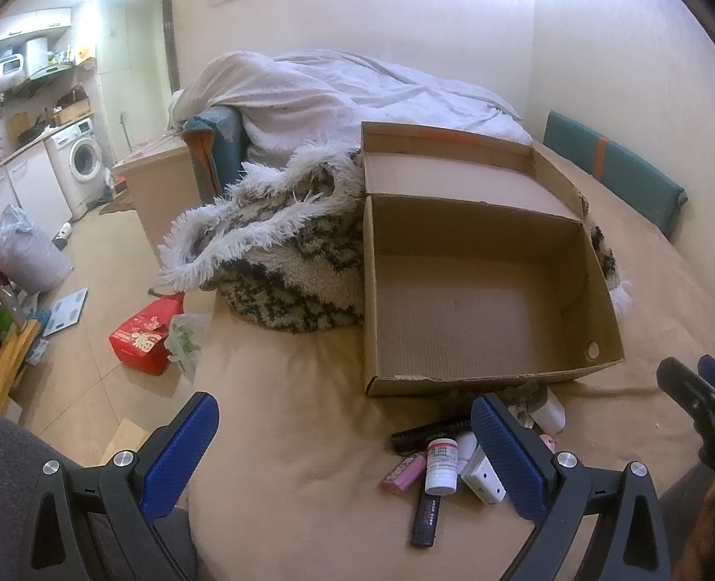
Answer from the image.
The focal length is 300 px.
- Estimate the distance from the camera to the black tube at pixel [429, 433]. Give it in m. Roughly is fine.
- 0.25 m, roughly.
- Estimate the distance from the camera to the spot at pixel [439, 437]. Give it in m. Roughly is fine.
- 0.24 m, roughly.
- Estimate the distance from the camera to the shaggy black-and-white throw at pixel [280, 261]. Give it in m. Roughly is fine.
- 0.33 m, roughly.
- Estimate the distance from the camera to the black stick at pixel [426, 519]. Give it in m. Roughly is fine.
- 0.19 m, roughly.
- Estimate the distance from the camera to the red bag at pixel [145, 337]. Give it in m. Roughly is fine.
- 0.77 m, roughly.
